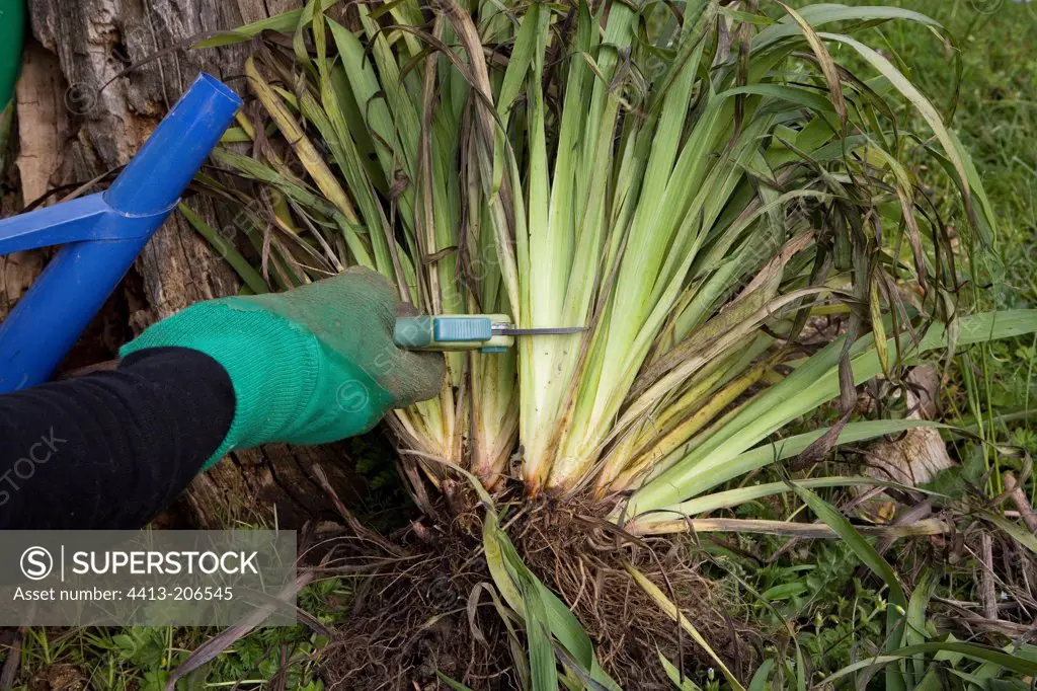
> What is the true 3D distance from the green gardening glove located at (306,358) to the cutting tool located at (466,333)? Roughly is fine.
It's about 90 mm.
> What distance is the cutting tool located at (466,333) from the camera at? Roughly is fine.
The camera is 734 mm from the cutting tool located at (466,333).
